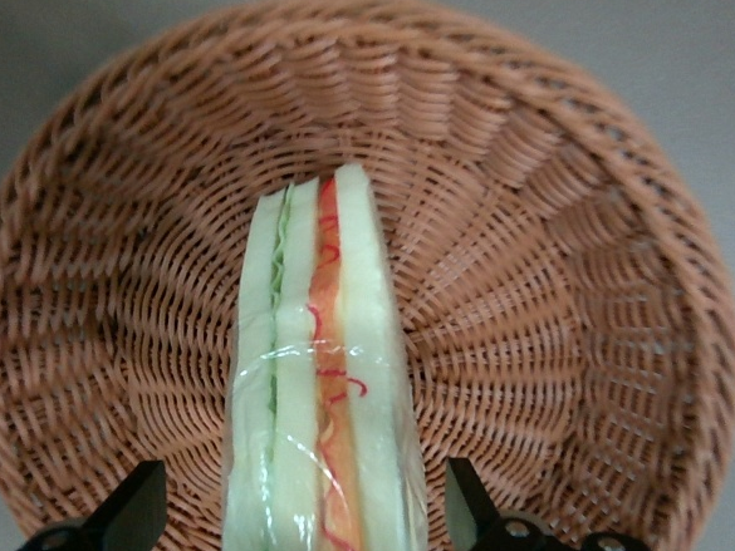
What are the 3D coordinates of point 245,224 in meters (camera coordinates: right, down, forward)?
(-0.055, -0.023, 0.221)

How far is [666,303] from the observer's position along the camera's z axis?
184 mm

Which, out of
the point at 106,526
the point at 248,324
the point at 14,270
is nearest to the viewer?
the point at 106,526

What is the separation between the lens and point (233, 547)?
142 millimetres

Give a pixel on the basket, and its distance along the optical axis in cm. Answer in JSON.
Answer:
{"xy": [558, 276], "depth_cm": 21.3}

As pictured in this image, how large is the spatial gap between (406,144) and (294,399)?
0.12 m

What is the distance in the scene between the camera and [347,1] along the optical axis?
0.538 feet

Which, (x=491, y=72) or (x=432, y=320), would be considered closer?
(x=491, y=72)

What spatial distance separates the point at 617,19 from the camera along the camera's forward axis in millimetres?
196

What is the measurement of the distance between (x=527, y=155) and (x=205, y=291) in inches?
6.08

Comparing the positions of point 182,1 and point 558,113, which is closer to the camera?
point 558,113

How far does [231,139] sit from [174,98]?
0.03m

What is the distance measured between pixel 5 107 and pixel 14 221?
0.261 ft

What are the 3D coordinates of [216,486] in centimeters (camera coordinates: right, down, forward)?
(-7.5, 10.4, 24.2)

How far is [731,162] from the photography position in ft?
0.67

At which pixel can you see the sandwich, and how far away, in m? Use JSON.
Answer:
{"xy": [322, 392], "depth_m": 0.149}

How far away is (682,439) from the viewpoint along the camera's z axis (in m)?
0.18

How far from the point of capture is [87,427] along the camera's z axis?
8.59 inches

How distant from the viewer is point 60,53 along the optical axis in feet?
0.71
